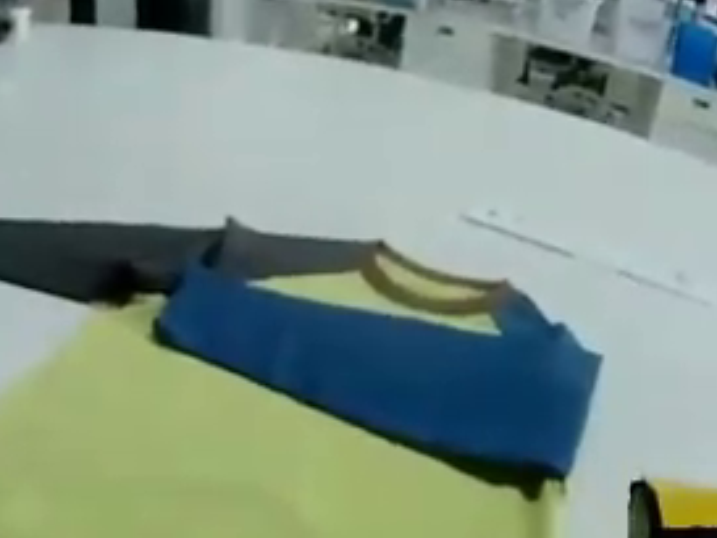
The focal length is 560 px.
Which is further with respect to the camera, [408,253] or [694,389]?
[408,253]

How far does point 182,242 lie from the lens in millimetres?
489

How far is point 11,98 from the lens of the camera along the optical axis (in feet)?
2.683

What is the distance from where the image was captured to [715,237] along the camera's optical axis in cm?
65.4

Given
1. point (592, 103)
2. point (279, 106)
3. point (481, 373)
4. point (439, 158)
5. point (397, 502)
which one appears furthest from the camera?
point (592, 103)

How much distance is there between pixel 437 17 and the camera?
7.398 feet

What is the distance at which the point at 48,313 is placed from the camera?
1.254 ft

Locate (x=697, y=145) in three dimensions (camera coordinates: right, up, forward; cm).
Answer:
(146.1, 50.5, 202.1)

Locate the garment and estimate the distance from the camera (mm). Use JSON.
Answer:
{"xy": [261, 510], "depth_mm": 275}

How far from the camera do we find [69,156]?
0.629 meters

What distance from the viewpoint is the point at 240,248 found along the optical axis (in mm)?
476

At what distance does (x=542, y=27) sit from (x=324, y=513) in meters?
2.348

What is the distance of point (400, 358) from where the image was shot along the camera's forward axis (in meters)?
0.388

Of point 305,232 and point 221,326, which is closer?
point 221,326

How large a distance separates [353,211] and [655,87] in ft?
6.914

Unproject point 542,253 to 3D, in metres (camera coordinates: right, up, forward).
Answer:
(0.191, 0.015, 0.556)

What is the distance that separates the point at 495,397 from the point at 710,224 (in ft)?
1.818

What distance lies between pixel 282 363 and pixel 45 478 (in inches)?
6.82
